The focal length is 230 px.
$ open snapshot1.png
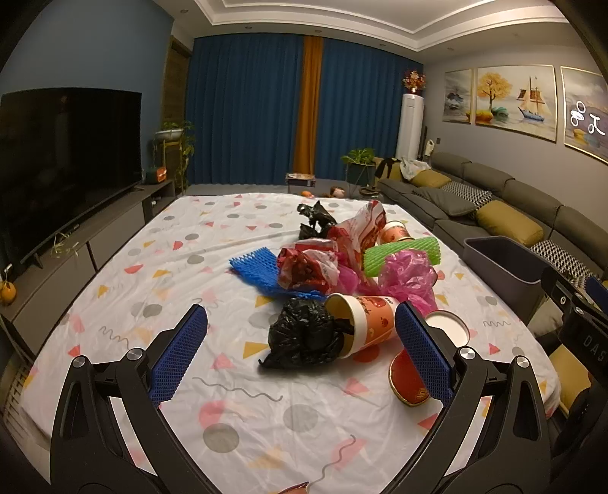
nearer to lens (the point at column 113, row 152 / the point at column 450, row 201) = The point at column 113, row 152.
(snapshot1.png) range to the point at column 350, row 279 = 1.1 ft.
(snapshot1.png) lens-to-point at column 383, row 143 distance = 10.7 ft.
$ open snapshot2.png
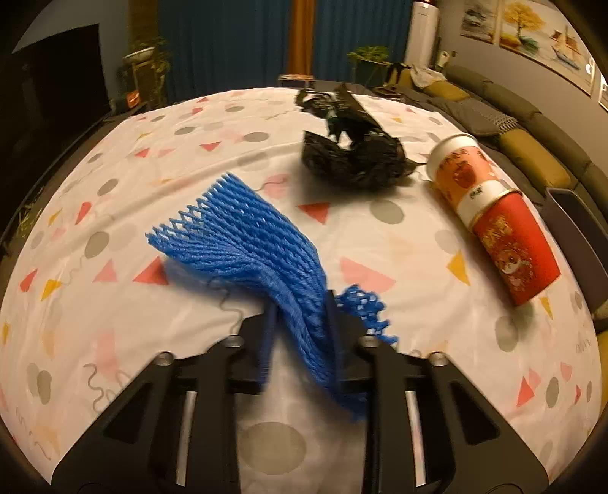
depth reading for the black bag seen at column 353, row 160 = 0.6 ft.
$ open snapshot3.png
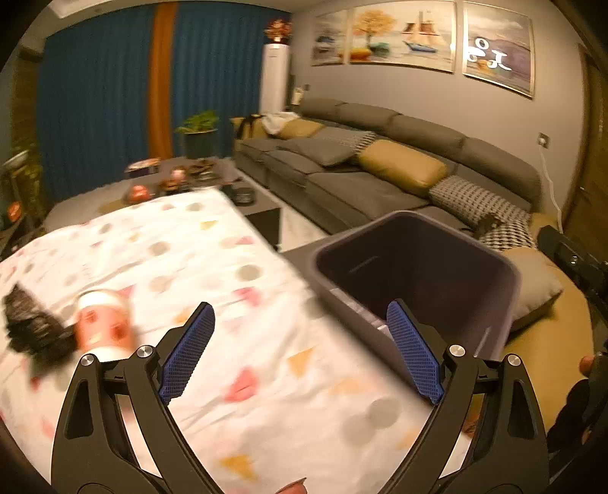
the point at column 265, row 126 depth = 7.9 ft.
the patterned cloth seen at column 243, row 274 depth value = 1.0 ft.
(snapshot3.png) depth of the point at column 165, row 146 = 8.0 ft.
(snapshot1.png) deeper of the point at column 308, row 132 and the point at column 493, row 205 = The point at column 308, row 132.
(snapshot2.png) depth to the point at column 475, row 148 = 0.5 ft.
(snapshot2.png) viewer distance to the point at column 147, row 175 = 0.7 ft.
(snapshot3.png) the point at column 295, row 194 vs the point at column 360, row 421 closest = The point at column 360, row 421.
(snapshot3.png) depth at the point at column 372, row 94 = 6.2 ft.
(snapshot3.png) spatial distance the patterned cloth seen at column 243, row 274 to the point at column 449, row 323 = 1.2 ft.
